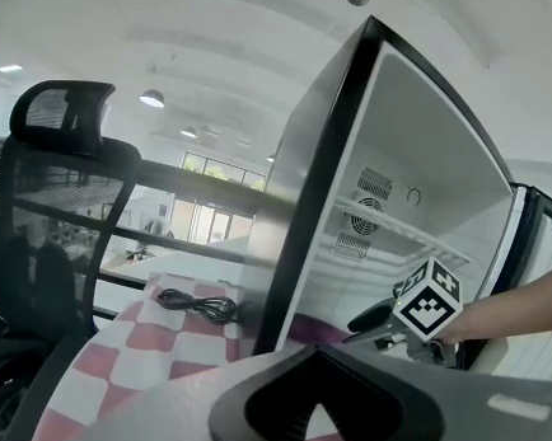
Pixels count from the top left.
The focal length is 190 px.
<question>What's the z-distance of the fridge seen at (319,186) from the camera? Reply in plain English.</question>
<answer>That's 15.0 centimeters.</answer>
<question>What's the z-distance of the spot at (195,259) from the camera? Reply in plain English.</question>
<answer>That's 66.3 centimeters.</answer>
<question>What's the z-distance of the spot at (277,84) from the camera? Reply in plain English.</question>
<answer>That's 358.1 centimeters.</answer>
<question>What's the z-distance of the spot at (466,134) from the camera? Reply in plain English.</question>
<answer>That's 17.6 centimeters.</answer>
<question>What's the z-distance of the spot at (279,257) from the camera? Reply in plain English.</question>
<answer>That's 15.7 centimeters.</answer>
<question>What's the z-distance of the spot at (213,285) from the camera? Reply in plain English.</question>
<answer>That's 54.1 centimeters.</answer>
<question>Under 2.9 centimeters from the camera, the spot at (374,365)? Reply YES or NO.</question>
<answer>NO</answer>
<question>From this vantage point, how far off is the spot at (185,125)? Reply in plain English.</question>
<answer>443.4 centimeters, roughly.</answer>
